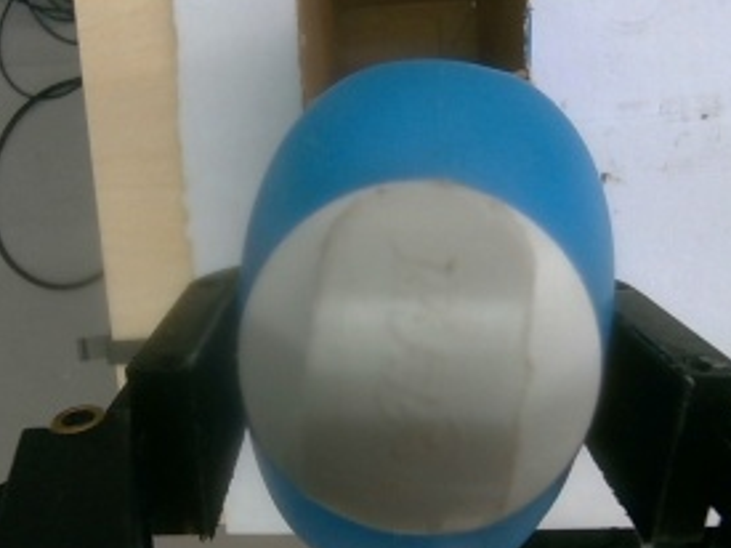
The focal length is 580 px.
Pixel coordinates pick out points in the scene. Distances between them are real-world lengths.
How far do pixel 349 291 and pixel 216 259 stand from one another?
394 mm

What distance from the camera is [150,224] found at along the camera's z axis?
1.516 feet

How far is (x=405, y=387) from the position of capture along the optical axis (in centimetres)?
6.7

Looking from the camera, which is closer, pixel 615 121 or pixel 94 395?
pixel 615 121

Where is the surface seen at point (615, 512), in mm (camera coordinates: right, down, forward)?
(185, 176, 426)

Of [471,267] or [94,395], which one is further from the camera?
[94,395]

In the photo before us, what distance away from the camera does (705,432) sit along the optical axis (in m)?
0.073

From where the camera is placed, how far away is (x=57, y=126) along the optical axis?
1172 millimetres

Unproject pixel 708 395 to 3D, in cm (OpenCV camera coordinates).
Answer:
(4.2, 1.5, 7.2)

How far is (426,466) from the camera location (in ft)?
0.225

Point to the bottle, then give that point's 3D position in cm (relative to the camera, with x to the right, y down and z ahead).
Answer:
(423, 317), at (0.7, 0.5, 6.6)

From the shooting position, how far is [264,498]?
1.479 feet

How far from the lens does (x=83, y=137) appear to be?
3.829 ft

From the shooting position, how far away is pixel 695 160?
40.2 cm

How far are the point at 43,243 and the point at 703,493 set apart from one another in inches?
52.57

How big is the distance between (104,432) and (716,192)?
0.438 m

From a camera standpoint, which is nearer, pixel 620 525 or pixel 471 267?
pixel 471 267

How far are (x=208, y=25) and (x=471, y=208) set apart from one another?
423mm
